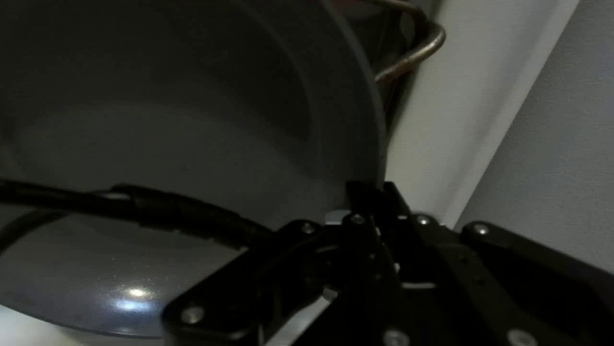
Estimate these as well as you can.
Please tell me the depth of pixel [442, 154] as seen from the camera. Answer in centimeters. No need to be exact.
Estimated at 24 centimeters.
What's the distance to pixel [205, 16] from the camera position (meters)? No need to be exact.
Around 0.16 meters.
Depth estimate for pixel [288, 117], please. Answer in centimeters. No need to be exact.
Pixel [288, 117] sits about 17 centimeters away.
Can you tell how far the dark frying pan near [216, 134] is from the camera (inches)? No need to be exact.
I'd say 7 inches.
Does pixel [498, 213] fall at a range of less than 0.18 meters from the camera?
No.
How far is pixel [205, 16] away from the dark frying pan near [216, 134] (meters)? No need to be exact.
0.06 meters
